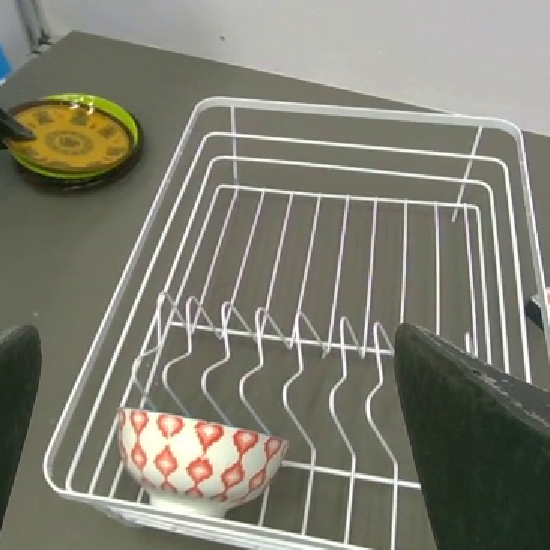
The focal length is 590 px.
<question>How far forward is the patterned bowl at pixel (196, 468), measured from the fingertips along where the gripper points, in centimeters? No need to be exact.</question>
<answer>4 cm.</answer>
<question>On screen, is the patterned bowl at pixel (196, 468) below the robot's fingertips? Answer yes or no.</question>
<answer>Yes.</answer>
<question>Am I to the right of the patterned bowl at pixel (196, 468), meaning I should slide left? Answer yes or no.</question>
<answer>Yes.</answer>
